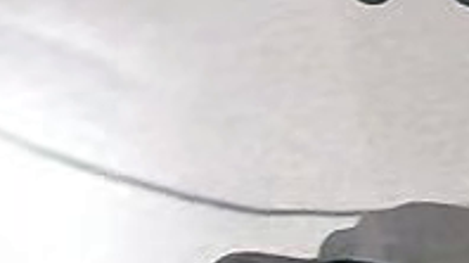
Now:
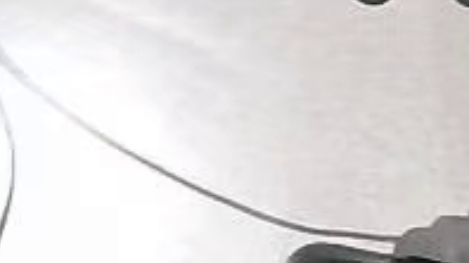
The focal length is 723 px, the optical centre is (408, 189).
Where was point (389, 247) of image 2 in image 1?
[313, 251]
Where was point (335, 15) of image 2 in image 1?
[244, 19]
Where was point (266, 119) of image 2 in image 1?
[176, 128]
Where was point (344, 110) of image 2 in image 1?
[258, 114]
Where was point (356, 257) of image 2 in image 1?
out of view
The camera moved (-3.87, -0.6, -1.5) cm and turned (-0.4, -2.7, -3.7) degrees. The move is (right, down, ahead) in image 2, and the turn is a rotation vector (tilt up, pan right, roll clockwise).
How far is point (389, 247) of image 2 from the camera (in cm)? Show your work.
Same point in image 1: (313, 251)
Lens distortion: small
Without the rotation = (313, 251) rotated by (0.4, 2.7, 3.7) degrees = (344, 240)
Shift in x = 344 - 389 = -45 px
Pixels from centre = 344 - 408 = -64 px
Depth = (focal length × move right - pixels from centre × move ahead) / shift = (723 × (-3.87) - (-64) × (-1.5)) / (-45) = (-2798.01 - 96) / (-45) = -2894.01 / (-45) = 64.3 cm
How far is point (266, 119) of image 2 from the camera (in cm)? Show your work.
Same point in image 1: (176, 128)
Lens distortion: small
Without the rotation = (176, 128) rotated by (0.4, 2.7, 3.7) degrees = (217, 110)
Shift in x = 217 - 266 = -49 px
Pixels from centre = 217 - 408 = -191 px
Depth = (focal length × move right - pixels from centre × move ahead) / shift = (723 × (-3.87) - (-191) × (-1.5)) / (-49) = (-2798.01 - 286.5) / (-49) = -3084.51 / (-49) = 62.9 cm
